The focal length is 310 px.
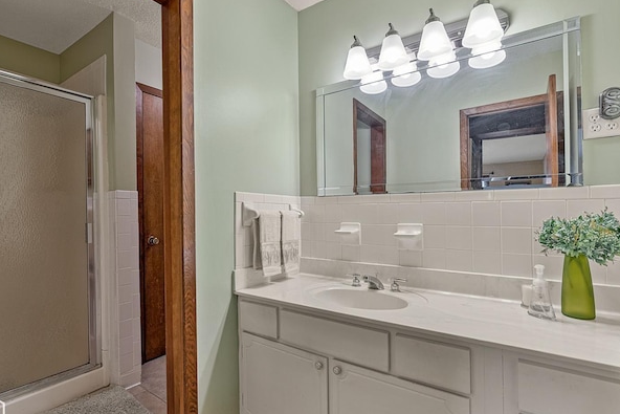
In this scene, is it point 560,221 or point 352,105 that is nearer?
point 560,221

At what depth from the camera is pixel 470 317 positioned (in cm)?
113

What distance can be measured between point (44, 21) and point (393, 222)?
263cm

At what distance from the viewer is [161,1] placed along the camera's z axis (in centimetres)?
135

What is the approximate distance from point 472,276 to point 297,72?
1.54m

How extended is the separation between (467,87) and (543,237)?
2.46 feet

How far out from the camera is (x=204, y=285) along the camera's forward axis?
4.53 ft

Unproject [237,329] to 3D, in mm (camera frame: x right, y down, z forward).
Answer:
(-364, 609, 1531)

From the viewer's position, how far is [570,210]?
1255mm

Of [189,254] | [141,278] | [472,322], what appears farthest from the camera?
[141,278]

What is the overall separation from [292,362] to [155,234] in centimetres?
161

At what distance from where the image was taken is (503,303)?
1.30m

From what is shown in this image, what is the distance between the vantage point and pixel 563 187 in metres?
1.27

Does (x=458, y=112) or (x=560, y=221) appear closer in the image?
(x=560, y=221)

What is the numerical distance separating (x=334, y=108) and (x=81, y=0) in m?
1.72

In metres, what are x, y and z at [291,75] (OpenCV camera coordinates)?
(-0.12, -0.82, 1.97)

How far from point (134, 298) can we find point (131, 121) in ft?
3.97

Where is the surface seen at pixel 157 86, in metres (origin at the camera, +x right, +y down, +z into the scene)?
(-1.25, -0.98, 2.53)

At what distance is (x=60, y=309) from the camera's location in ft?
6.41

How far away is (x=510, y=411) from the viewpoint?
919mm

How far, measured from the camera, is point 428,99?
157 centimetres

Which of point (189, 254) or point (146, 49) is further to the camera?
point (146, 49)

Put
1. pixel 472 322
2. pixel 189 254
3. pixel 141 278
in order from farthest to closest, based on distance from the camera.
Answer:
pixel 141 278
pixel 189 254
pixel 472 322
